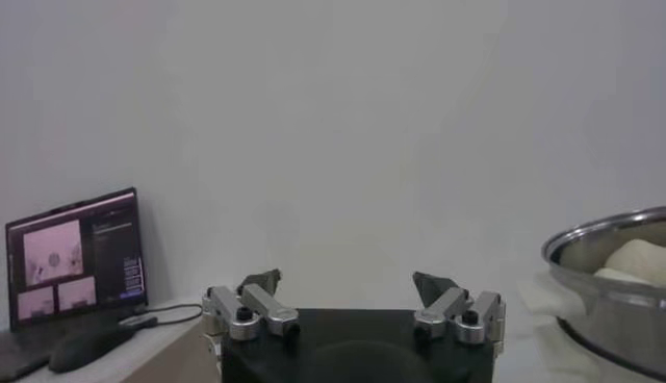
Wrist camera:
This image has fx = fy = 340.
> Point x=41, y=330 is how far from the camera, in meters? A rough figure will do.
around 0.67 meters
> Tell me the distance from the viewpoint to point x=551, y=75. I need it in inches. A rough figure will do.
around 23 inches
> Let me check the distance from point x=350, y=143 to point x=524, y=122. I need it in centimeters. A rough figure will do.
around 31 centimeters
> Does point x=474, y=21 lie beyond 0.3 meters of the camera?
yes
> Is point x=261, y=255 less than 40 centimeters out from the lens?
no
